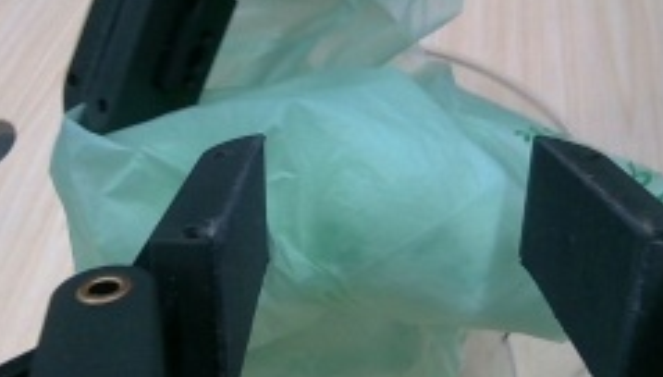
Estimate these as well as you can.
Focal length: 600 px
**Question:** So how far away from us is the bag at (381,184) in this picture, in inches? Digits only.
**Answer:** 4.4

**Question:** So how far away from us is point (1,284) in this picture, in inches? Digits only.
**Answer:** 14.9

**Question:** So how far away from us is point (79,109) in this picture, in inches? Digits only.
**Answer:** 4.9

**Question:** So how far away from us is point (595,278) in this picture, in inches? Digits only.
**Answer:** 3.1

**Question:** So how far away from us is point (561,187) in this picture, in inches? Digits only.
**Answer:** 3.5

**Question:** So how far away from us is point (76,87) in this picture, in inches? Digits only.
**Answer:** 4.9

